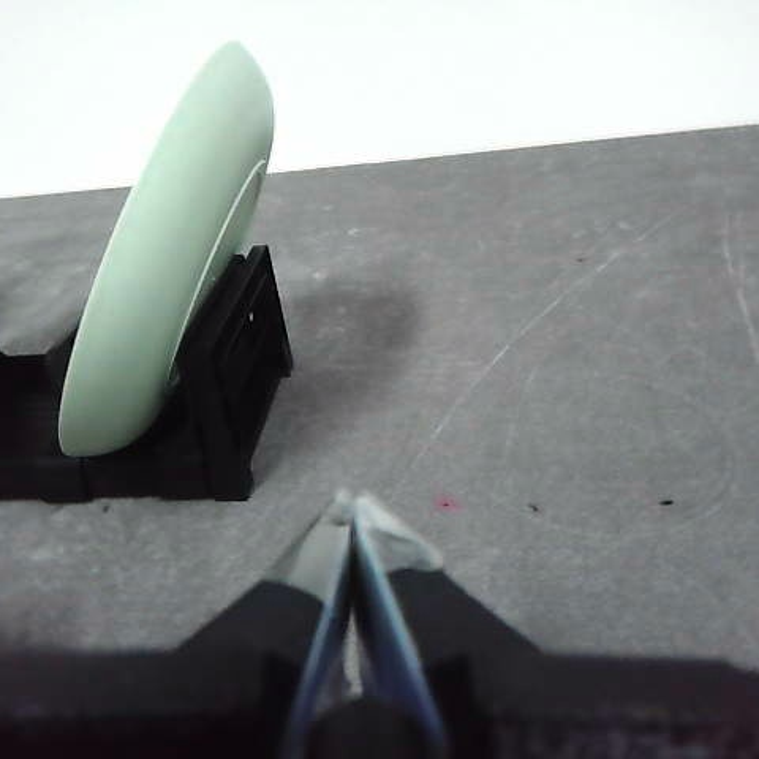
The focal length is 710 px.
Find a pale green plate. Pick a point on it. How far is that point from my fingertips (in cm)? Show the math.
Where the fingertips would meet: pixel (353, 514), depth ~ 13.4 cm
Pale green plate: pixel (158, 253), depth ~ 24.3 cm
Forward = object depth - fingertip depth = 24.3 - 13.4 = 10.9 cm
Right of the fingertips ~ -6.6 cm
Down from the fingertips ~ -6.8 cm
Straight-line distance = sqrt(forward**2 + right**2 + down**2) = sqrt(10.9**2 + (-6.6)**2 + (-6.8)**2) = 14.4 cm
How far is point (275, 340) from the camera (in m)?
0.41
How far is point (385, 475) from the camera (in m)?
0.33
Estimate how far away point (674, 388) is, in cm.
35.7
